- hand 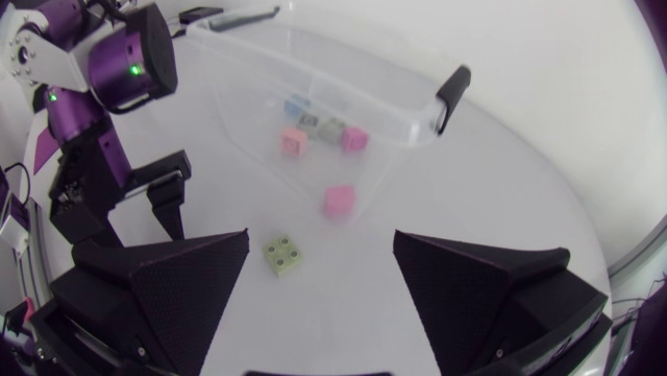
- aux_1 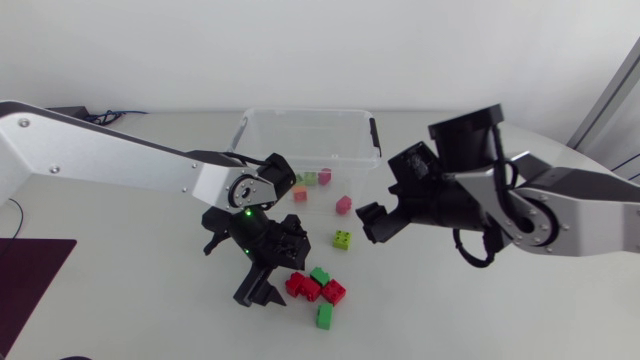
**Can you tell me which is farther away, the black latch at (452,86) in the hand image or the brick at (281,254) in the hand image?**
the brick

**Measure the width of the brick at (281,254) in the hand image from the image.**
30 mm

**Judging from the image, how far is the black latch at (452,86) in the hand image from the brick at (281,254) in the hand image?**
212 mm

